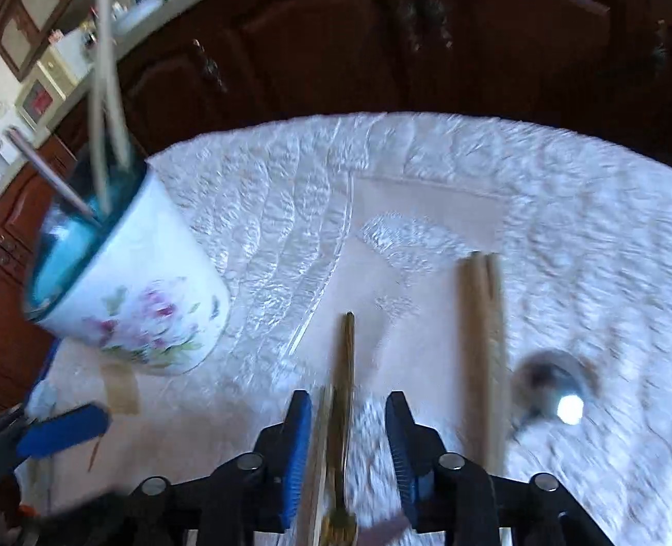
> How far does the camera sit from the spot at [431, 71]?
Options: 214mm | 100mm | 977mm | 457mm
457mm
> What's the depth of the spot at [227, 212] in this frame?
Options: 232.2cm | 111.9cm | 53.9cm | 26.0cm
26.0cm
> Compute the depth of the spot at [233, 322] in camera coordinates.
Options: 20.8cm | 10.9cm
20.8cm
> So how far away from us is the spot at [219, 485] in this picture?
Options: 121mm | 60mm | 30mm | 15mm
60mm
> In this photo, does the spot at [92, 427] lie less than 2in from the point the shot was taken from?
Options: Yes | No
No
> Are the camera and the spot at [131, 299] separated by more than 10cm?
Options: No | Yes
Yes
